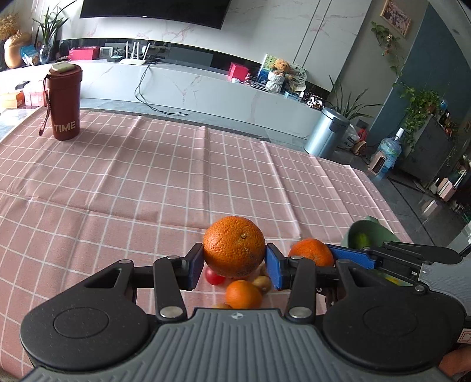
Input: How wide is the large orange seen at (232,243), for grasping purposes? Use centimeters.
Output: 3.9 cm
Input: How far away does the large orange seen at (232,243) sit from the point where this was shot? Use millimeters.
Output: 132 mm
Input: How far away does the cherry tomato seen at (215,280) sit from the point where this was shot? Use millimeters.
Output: 252 mm
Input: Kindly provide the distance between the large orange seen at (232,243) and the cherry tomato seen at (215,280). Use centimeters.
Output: 14.3 cm
